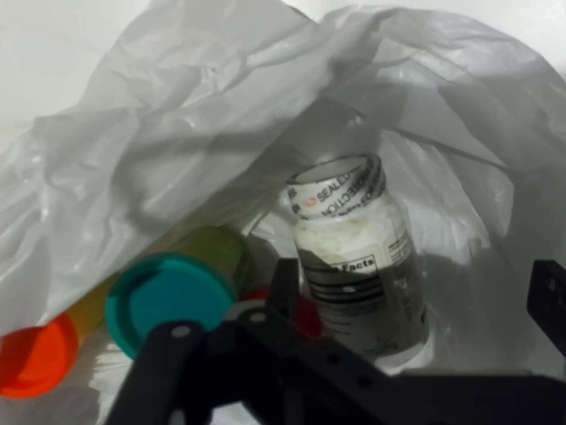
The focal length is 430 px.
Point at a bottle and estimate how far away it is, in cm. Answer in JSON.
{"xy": [355, 265], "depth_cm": 16.2}
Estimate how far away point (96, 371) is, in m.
0.233
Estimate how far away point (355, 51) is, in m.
0.140
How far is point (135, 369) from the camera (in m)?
0.094
